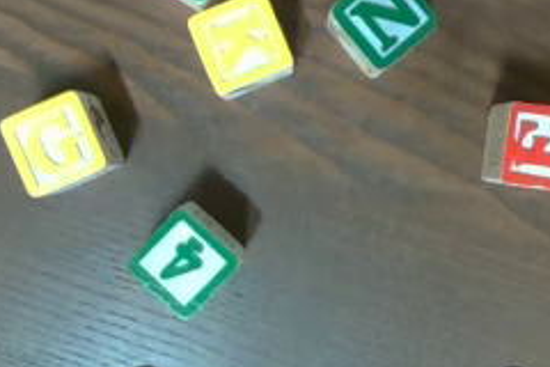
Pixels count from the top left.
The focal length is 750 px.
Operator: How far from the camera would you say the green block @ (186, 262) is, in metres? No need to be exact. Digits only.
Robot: 0.27
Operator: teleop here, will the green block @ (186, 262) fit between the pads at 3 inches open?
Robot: yes
